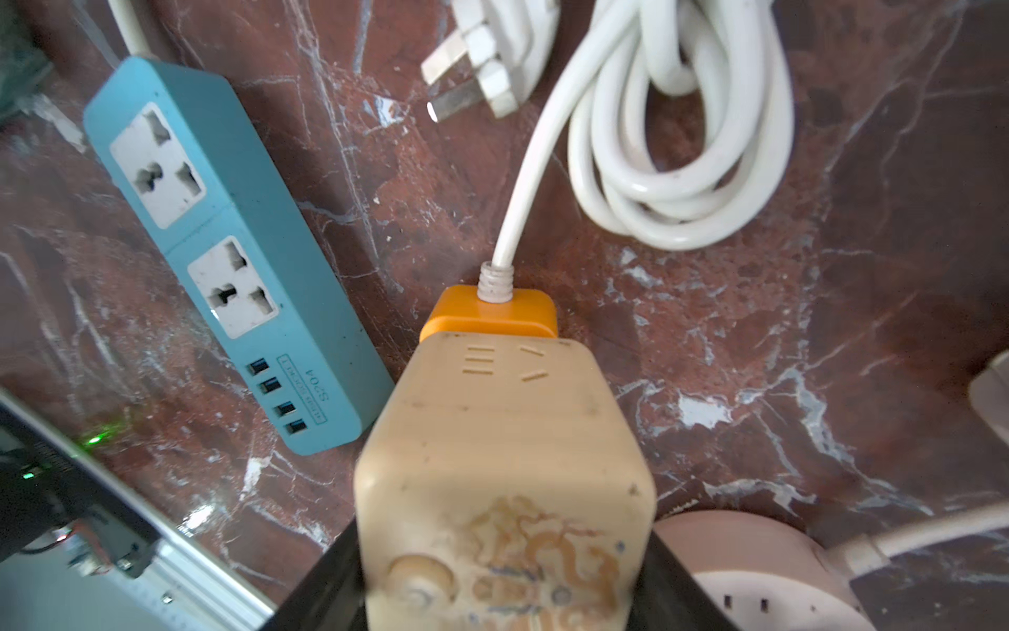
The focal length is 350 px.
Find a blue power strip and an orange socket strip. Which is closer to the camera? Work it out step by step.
Blue power strip: at (218, 246), depth ≈ 14.3 cm
Orange socket strip: at (491, 314), depth ≈ 11.7 cm
Comparison: 11.7 < 14.3
Answer: orange socket strip
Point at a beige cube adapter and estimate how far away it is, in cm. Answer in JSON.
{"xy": [502, 464], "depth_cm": 6.0}
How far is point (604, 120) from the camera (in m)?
0.103
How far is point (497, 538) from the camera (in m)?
0.062
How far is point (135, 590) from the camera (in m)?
0.328
